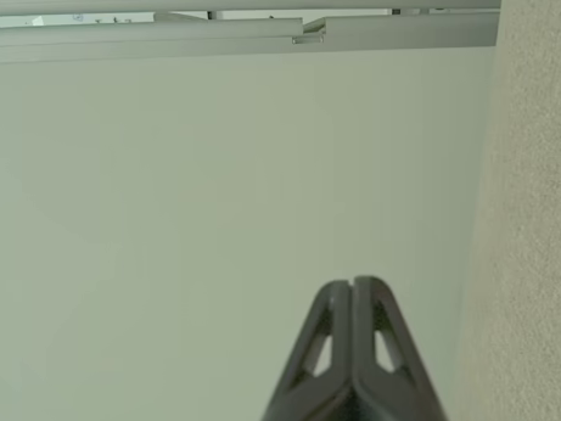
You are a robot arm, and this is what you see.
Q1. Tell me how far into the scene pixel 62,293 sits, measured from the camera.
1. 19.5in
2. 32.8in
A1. 2

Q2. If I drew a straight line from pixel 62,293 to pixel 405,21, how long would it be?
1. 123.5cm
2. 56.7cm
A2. 2

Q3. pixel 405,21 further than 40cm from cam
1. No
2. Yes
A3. 2

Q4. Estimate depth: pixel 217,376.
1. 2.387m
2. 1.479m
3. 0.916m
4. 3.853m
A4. 3

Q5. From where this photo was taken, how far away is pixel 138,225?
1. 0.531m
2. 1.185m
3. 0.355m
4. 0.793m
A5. 4

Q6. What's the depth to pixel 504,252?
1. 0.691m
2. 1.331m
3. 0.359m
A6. 3

